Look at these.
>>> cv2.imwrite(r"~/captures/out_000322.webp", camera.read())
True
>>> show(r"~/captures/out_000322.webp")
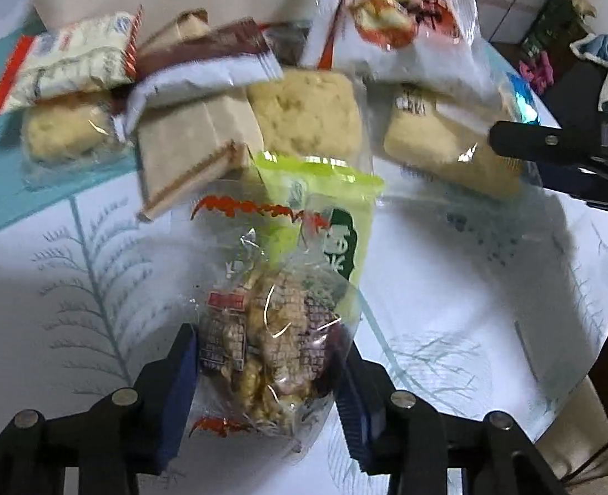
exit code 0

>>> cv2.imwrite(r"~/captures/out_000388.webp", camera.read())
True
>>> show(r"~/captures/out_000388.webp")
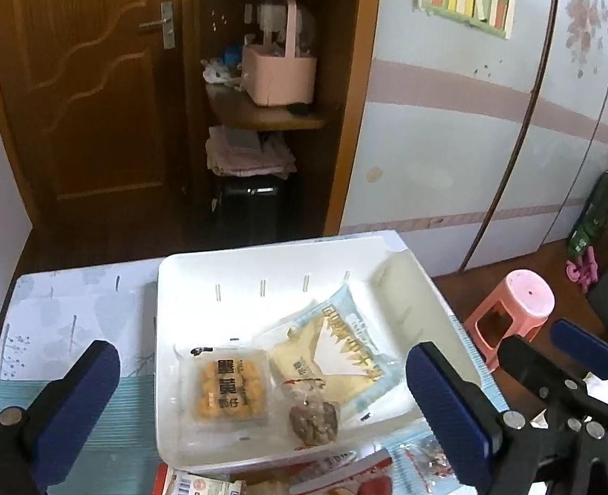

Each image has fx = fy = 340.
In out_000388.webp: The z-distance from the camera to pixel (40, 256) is 1240 millimetres.
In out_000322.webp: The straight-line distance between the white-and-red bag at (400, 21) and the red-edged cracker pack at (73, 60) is 160 millimetres.
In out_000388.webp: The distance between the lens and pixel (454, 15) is 702 millimetres.
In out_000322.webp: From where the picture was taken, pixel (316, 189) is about 99 millimetres away.
